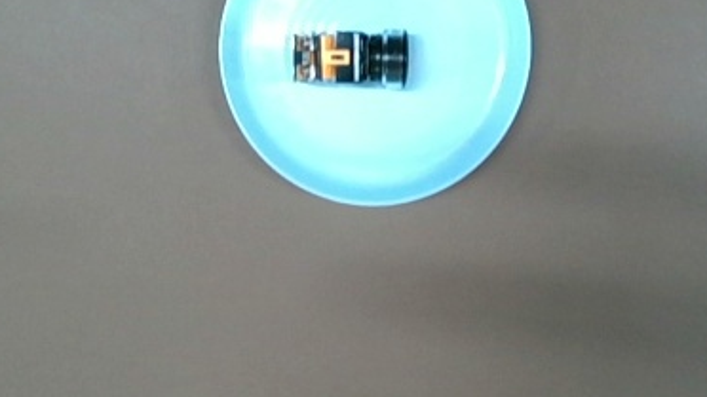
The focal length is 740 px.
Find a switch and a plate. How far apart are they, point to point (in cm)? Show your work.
Switch: at (348, 59), depth: about 42.1 cm
Plate: at (464, 124), depth: about 45.0 cm
Gap across the image: about 7.9 cm
Depth gap = 45.0 - 42.1 = 2.9 cm
Straight-line distance = sqrt(gap across the image^2 + depth gap^2) = sqrt(7.9^2 + 2.9^2) = 8.4 cm
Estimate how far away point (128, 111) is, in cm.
47.0
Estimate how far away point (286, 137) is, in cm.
46.0
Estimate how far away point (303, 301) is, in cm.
47.8
